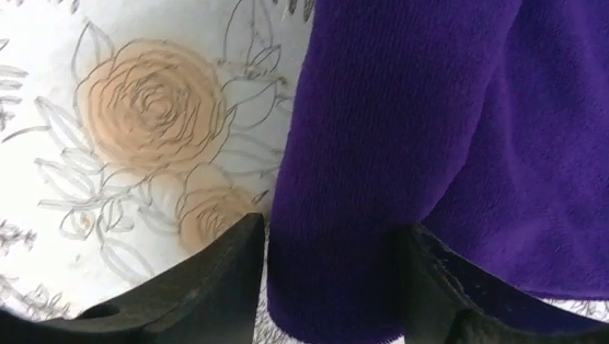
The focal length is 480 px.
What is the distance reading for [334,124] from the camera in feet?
0.41

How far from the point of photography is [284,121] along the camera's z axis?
0.488 ft

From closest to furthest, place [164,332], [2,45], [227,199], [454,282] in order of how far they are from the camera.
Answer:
[164,332] < [454,282] < [2,45] < [227,199]

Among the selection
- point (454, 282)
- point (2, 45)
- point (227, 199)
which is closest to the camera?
point (454, 282)

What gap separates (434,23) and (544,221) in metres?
0.09

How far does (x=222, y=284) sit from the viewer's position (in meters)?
0.10

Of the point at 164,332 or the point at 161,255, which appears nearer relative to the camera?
the point at 164,332

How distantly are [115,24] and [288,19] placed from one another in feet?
0.16

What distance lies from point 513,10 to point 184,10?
90 mm

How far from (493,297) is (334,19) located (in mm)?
76

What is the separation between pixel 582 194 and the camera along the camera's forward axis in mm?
165

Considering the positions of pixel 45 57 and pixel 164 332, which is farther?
pixel 45 57

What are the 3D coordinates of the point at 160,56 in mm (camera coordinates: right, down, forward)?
(-41, -33, 136)

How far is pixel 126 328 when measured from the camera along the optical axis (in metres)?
0.06

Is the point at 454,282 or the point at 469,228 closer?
the point at 454,282

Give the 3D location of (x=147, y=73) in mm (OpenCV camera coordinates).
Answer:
(-44, -28, 137)

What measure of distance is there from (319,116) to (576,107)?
95 millimetres

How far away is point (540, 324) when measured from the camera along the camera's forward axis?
6.4 centimetres

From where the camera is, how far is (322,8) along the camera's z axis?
12.1 centimetres

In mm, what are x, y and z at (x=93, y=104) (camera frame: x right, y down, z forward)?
(-59, -19, 136)

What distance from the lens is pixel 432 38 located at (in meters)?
0.12

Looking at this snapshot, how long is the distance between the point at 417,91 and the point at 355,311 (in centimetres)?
6.5

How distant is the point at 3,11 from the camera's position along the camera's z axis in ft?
0.41
